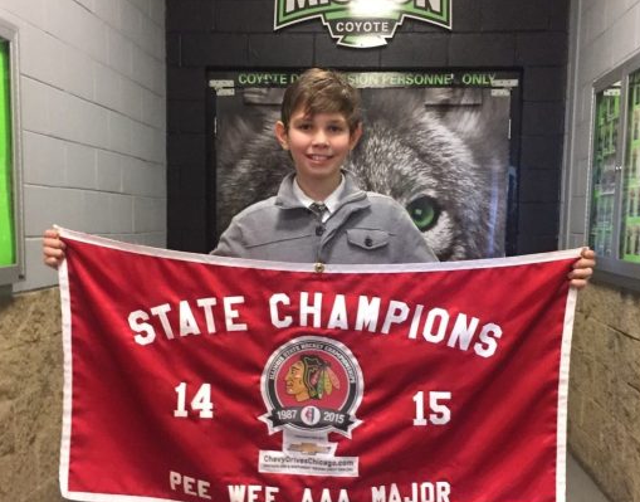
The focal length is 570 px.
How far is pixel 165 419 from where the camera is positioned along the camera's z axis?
142cm

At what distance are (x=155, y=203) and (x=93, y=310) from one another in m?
1.89

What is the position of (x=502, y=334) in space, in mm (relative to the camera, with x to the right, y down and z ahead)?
(440, 200, 1395)

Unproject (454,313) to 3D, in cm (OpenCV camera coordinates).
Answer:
(33, 15, 140)

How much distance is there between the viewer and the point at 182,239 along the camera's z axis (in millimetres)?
3438

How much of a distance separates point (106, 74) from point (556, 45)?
2421 mm

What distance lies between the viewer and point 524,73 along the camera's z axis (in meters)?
3.24

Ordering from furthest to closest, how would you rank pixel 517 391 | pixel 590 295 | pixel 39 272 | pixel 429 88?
1. pixel 429 88
2. pixel 590 295
3. pixel 39 272
4. pixel 517 391

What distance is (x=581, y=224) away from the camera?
9.70ft

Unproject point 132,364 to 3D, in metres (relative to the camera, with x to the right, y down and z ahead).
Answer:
(-0.46, 0.28, 1.42)

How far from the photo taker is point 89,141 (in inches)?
97.0

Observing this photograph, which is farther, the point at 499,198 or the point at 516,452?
the point at 499,198

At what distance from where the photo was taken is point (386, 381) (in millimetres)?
1399

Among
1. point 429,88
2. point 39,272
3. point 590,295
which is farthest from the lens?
point 429,88

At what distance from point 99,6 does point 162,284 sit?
174 centimetres

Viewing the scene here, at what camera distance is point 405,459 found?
4.62 ft

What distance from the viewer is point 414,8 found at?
319 cm

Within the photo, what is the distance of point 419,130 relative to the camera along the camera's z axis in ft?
10.8

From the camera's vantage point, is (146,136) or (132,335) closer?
(132,335)

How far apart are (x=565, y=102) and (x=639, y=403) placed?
5.89 feet

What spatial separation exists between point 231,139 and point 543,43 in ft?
6.10

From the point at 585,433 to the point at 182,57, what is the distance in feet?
9.53

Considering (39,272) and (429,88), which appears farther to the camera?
(429,88)
